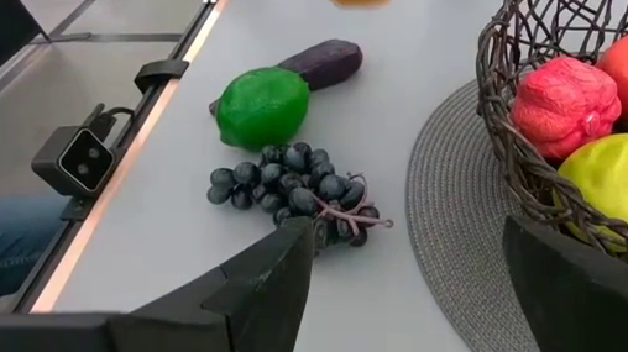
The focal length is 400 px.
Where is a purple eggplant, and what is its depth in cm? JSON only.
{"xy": [324, 59], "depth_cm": 39.5}
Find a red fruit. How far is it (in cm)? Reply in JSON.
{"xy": [570, 105], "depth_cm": 27.5}
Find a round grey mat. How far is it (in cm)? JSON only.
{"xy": [448, 205], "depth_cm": 31.5}
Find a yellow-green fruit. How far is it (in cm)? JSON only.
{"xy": [626, 185], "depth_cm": 22.9}
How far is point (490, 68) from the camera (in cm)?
25.0
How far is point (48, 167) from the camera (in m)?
0.308
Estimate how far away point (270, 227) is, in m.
0.315
